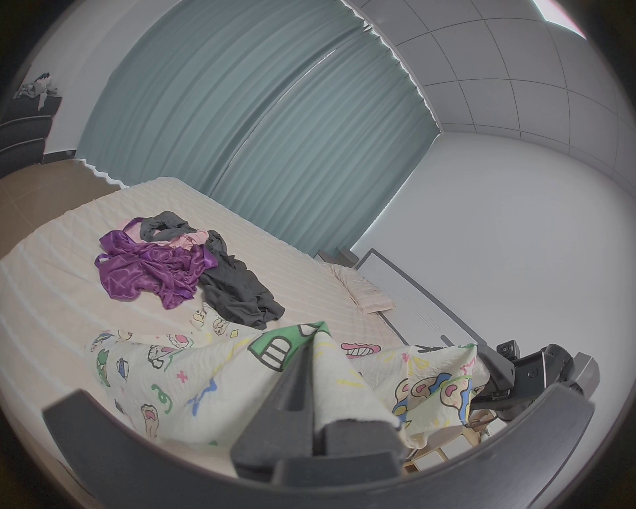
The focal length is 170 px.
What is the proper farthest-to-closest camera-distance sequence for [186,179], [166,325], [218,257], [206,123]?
[186,179] > [206,123] > [218,257] > [166,325]

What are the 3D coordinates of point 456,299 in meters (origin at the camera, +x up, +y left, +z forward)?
(-0.343, -1.078, 1.084)

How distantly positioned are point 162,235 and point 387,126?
220.2 centimetres

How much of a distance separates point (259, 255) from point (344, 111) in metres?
1.591

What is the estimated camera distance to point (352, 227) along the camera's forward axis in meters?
2.077

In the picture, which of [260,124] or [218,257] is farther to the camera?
[260,124]

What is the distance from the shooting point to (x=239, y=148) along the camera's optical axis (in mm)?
1236

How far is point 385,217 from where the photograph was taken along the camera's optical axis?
2.011 metres

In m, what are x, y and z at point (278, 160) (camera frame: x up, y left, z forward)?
(0.852, 0.348, 1.416)

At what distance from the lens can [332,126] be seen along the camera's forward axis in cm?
140.9

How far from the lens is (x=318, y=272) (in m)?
1.427

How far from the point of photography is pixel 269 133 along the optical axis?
1.267 m

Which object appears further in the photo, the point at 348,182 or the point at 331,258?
the point at 331,258

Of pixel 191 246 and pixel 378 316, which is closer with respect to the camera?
pixel 191 246

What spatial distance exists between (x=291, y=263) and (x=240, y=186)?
88.4cm

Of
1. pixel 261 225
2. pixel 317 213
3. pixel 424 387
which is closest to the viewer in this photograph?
pixel 424 387

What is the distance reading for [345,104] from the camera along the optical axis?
1.331 meters

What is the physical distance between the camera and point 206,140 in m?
1.105

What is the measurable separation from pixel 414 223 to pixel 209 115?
7.156 ft

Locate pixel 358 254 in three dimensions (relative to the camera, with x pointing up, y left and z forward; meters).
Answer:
(0.002, -0.501, 2.068)

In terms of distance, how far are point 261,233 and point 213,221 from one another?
434 mm

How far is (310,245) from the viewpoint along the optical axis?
1.984 meters

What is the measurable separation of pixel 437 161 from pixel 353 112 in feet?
4.023
